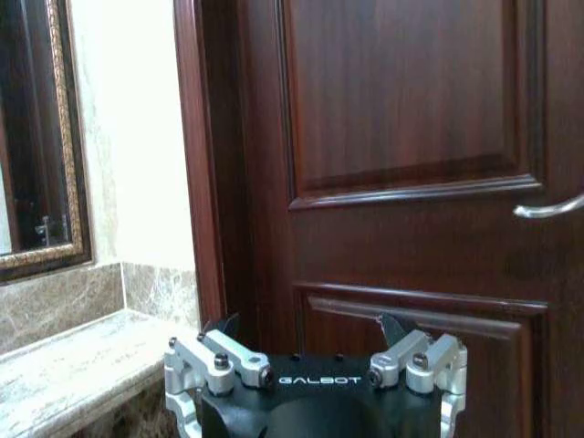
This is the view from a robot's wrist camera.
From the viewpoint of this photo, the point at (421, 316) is 20.3 inches away.
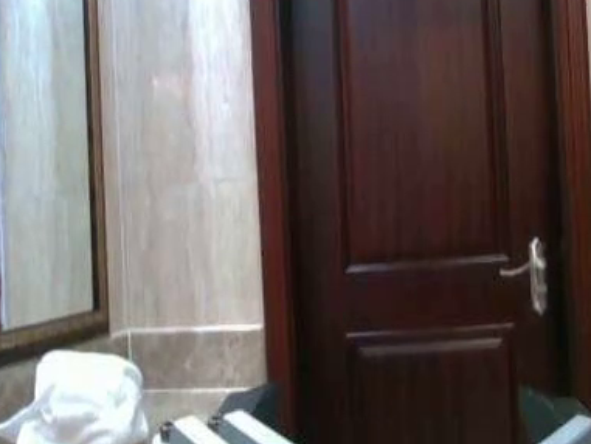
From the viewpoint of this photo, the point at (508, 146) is 49.4 inches away.
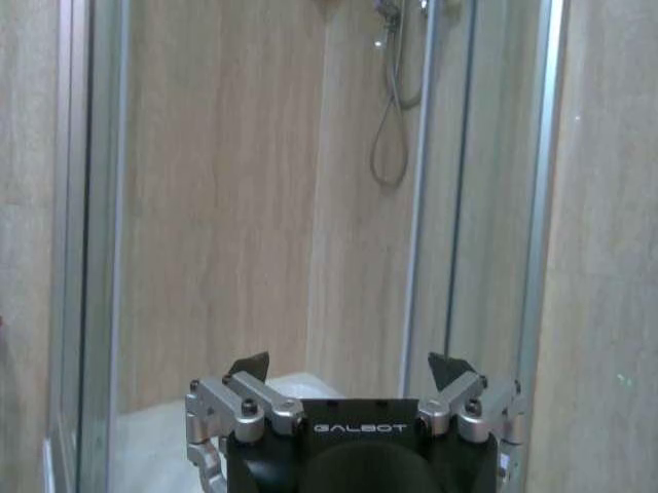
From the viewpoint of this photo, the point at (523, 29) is 31.6 inches away.
